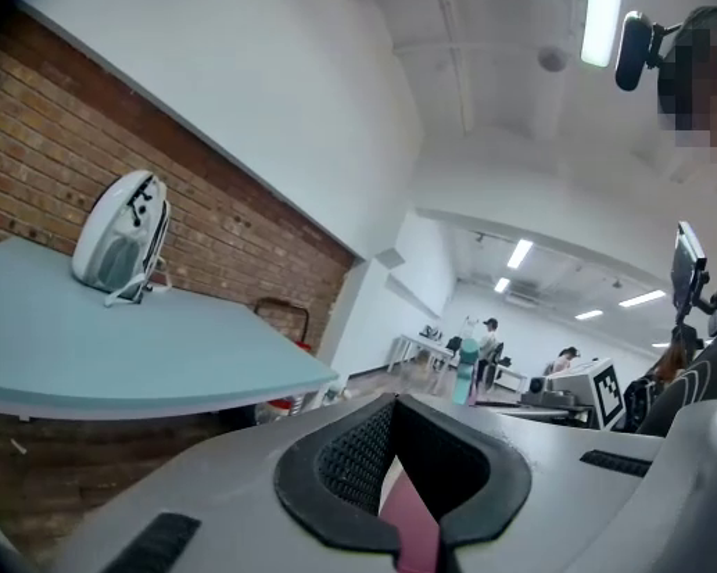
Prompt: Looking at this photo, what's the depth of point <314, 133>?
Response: ~1107 mm

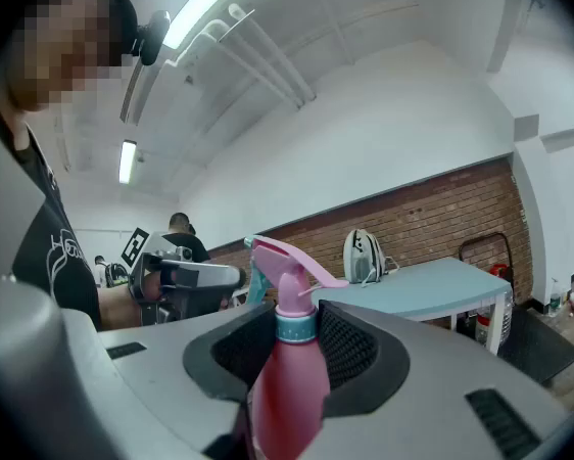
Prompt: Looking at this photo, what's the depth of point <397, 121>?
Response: ~1007 mm

